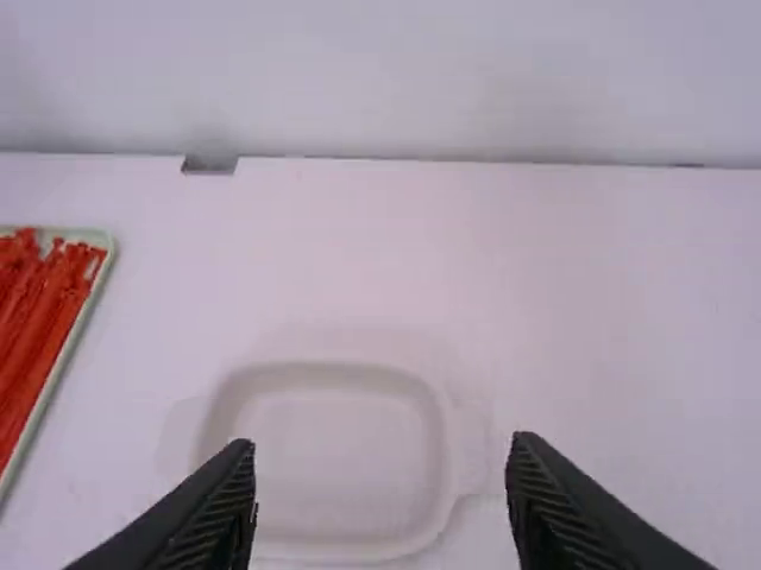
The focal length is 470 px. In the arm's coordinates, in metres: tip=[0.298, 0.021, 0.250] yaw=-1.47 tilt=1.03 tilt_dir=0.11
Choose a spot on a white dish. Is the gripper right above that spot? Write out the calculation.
White dish: at (327, 469)
Going straight down, the gripper lands at: (392, 551)
Offset right in the image ~ -0.050 m
Offset up in the image ~ 0.058 m
Image right, in the arm's axes = (cos(yaw), sin(yaw)) = (cos(-1.47), sin(-1.47)) = (0.101, -0.995)
Image up, in the arm's axes = (-sin(yaw), cos(yaw)) = (0.995, 0.101)
Move = offset right * image right + offset up * image up = -0.050 * (0.101, -0.995) + 0.058 * (0.995, 0.101) = (0.053, 0.056) m
Goal = tip + move = (0.298, 0.021) + (0.053, 0.056) = (0.351, 0.077) m
Distance to move = sqrt(0.053**2 + 0.056**2) = 0.077 m
Lined up (within 0.02 m)? 0.077 >= 0.02, so no
